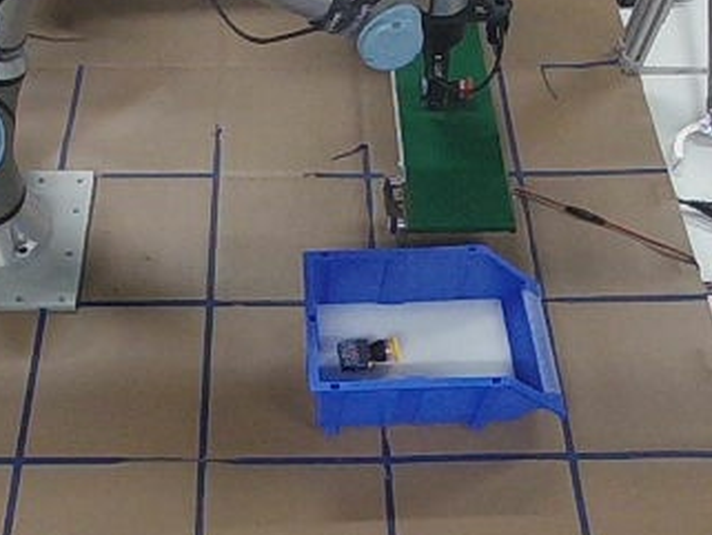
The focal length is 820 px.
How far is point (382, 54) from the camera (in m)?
0.945
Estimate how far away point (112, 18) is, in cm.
147.8
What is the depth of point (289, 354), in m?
1.137
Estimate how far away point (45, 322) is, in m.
1.165
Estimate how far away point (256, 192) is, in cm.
128.1
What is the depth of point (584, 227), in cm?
123.8
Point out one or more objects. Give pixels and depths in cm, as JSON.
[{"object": "yellow push button", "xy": [353, 354], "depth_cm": 107.3}, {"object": "white foam pad right bin", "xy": [440, 340], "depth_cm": 111.2}, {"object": "red black wire pair", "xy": [566, 207], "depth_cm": 125.7}]
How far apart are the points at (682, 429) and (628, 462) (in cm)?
9.2
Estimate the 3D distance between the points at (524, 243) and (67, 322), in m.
0.681
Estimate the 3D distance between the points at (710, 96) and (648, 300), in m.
0.508
